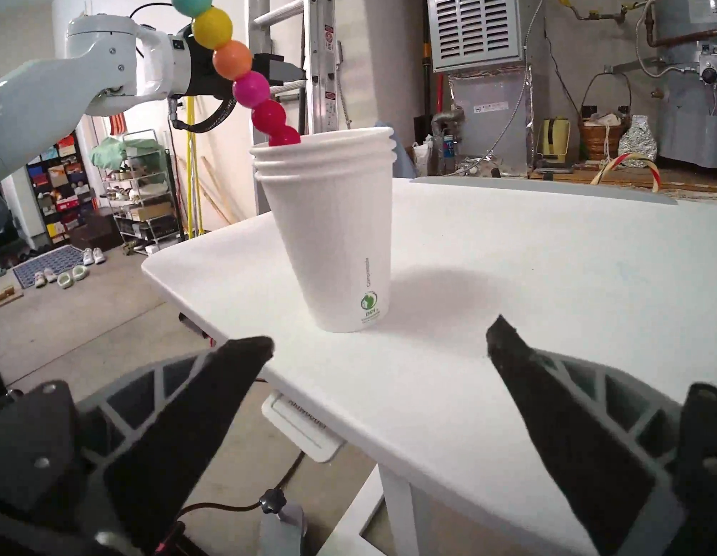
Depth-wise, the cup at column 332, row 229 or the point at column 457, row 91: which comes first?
the cup at column 332, row 229
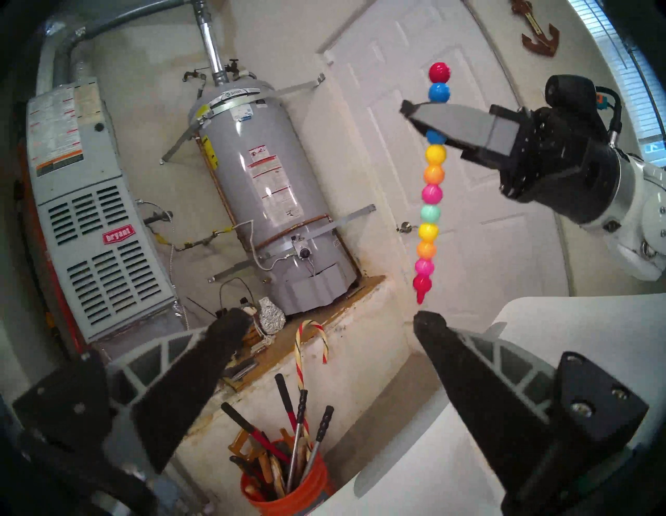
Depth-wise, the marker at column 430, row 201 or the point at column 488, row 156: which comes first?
the point at column 488, row 156
